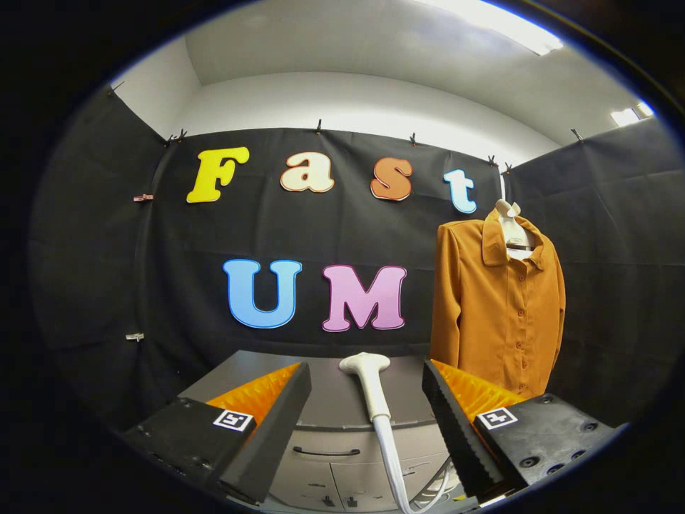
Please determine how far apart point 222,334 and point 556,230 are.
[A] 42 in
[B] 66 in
[B]
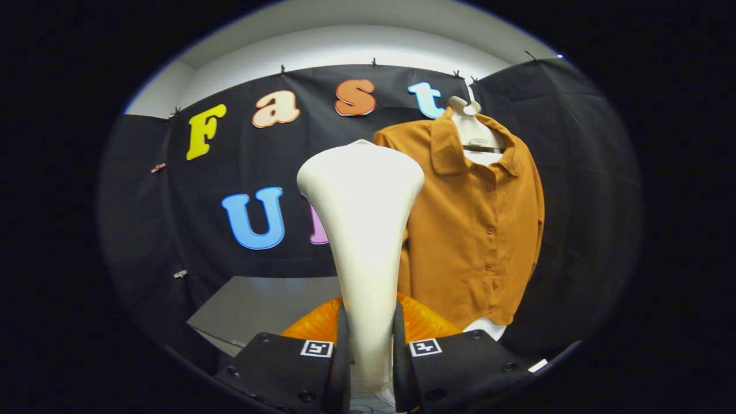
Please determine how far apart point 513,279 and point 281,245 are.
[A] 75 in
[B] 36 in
[B]
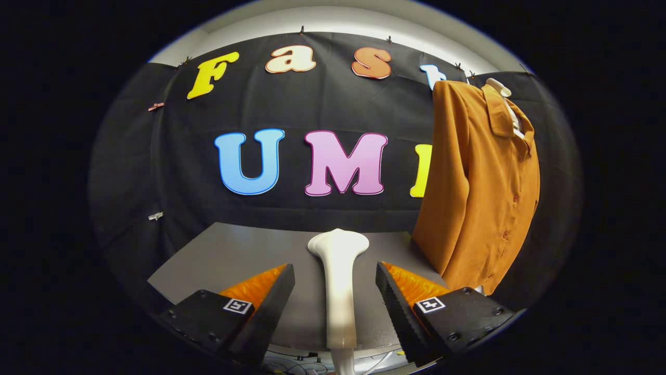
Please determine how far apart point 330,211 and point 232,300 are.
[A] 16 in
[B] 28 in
[B]
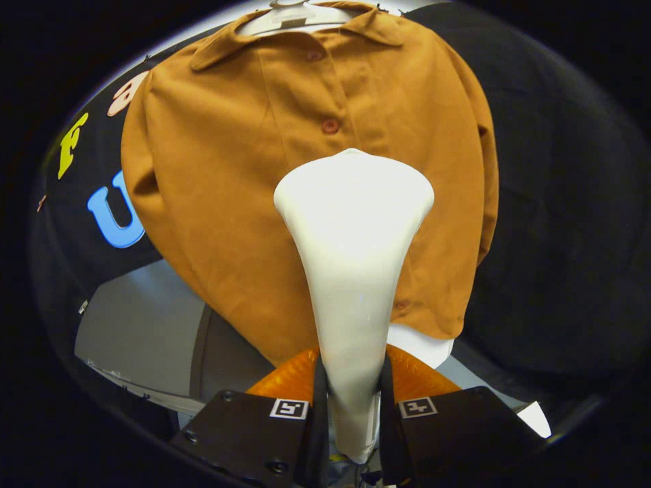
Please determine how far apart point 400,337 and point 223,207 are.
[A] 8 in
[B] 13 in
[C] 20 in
[B]
